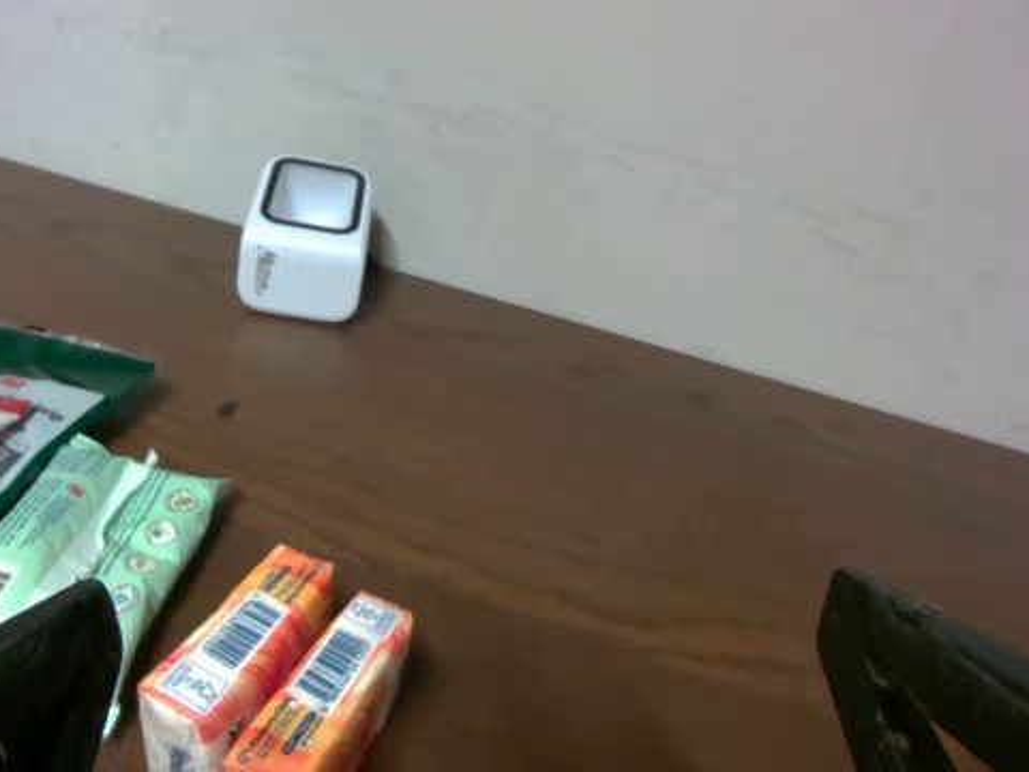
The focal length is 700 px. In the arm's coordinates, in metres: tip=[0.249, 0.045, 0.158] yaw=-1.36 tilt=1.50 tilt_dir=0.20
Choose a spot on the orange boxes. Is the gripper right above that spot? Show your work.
Orange boxes: at (275, 657)
Where the gripper would land: below the image
Error right in the image ≈ -0.038 m
Error up in the image ≈ 0.083 m
Image right, in the arm's axes = (cos(yaw), sin(yaw)) = (cos(-1.36), sin(-1.36)) = (0.209, -0.978)
Image up, in the arm's axes = (-sin(yaw), cos(yaw)) = (0.978, 0.209)
Move = error right * image right + error up * image up = -0.038 * (0.209, -0.978) + 0.083 * (0.978, 0.209) = (0.073, 0.055) m
Target = tip + move = (0.249, 0.045) + (0.073, 0.055) = (0.322, 0.100) m
Distance to move = sqrt(0.073^2 + 0.055^2) = 0.091 m
Lined up (within 0.02 m)? 0.091 >= 0.02, so no
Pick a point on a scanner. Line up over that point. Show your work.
Scanner: at (305, 236)
Where the gripper would land: below the image
Error right in the image ≈ -0.097 m
Error up in the image ≈ 0.411 m
Image right, in the arm's axes = (cos(yaw), sin(yaw)) = (cos(-1.36), sin(-1.36)) = (0.209, -0.978)
Image up, in the arm's axes = (-sin(yaw), cos(yaw)) = (0.978, 0.209)
Move = error right * image right + error up * image up = -0.097 * (0.209, -0.978) + 0.411 * (0.978, 0.209) = (0.382, 0.181) m
Target = tip + move = (0.249, 0.045) + (0.382, 0.181) = (0.631, 0.226) m
Distance to move = sqrt(0.382^2 + 0.181^2) = 0.423 m
Lined up already (within 0.02 m)? 0.423 >= 0.02, so no
